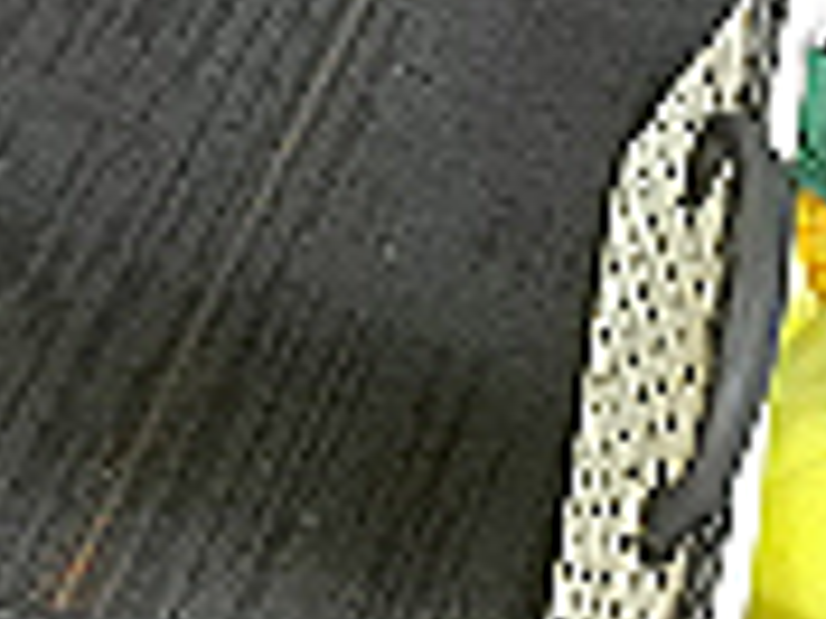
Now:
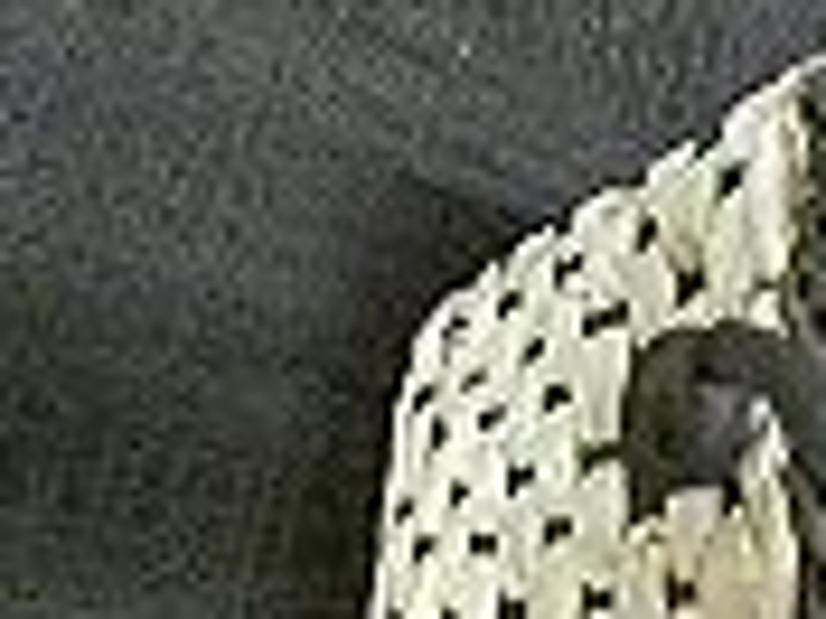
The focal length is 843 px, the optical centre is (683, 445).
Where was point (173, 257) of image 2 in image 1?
[603, 117]
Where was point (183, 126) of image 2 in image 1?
[621, 28]
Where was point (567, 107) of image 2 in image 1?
out of view
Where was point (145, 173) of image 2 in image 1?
[594, 57]
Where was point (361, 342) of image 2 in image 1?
hidden
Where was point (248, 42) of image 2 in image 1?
out of view
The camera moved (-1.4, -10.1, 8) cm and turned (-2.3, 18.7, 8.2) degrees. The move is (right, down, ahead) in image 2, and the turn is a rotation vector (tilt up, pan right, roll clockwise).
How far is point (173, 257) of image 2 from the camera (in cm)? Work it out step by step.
Match in image 1: (603, 117)
Lens distortion: small
With the camera's turn undone = (603, 117) rotated by (2.3, -18.7, -8.2) degrees = (245, 79)
Parallax in y = 79 - 257 = -178 px
Pixels from centre = 79 - 445 = -366 px
Depth = (focal length · move down - pixels from centre · move ahead) / parallax = (843 · (-10.1) - (-366) · 8) / (-178) = (-8514.3 - (-2928)) / (-178) = -5586.3 / (-178) = 31.4 cm
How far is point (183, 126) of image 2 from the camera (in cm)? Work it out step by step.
Match in image 1: (621, 28)
Lens distortion: small
With the camera's turn undone = (621, 28) rotated by (2.3, -18.7, -8.2) degrees = (251, -22)
Parallax in y = -22 - 126 = -148 px
Pixels from centre = -22 - 445 = -467 px
Depth = (focal length · move down - pixels from centre · move ahead) / parallax = (843 · (-10.1) - (-467) · 8) / (-148) = (-8514.3 - (-3736)) / (-148) = -4778.3 / (-148) = 32.3 cm
